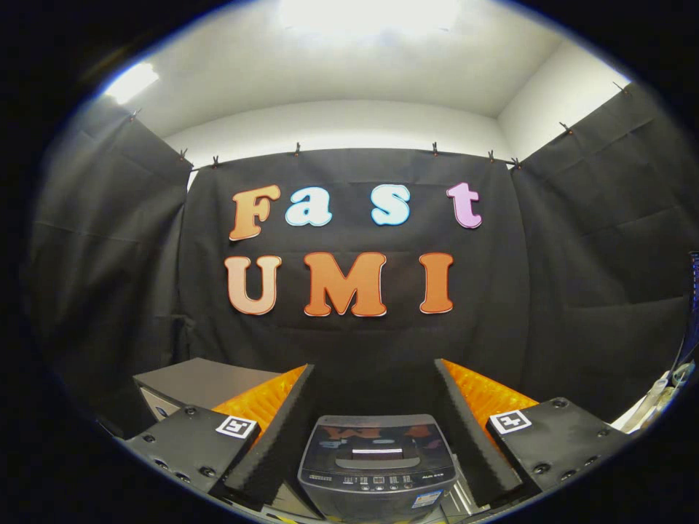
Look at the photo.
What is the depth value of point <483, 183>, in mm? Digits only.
1137

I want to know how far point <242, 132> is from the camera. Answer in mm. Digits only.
1525

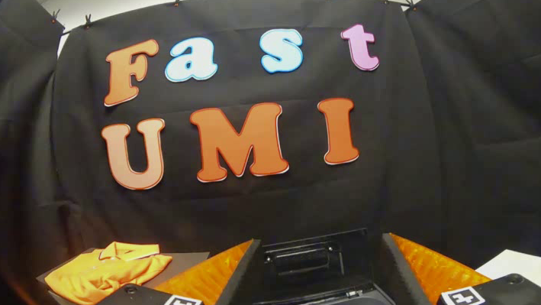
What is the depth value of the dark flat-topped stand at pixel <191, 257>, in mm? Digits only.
566

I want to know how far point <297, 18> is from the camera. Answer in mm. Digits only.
1049

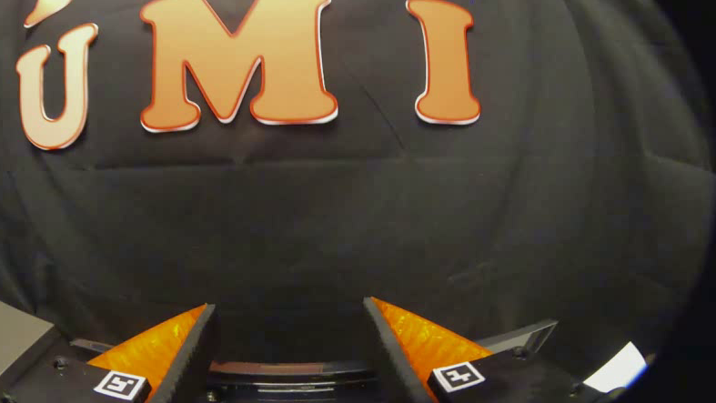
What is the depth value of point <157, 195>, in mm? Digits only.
473

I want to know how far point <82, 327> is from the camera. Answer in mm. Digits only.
516

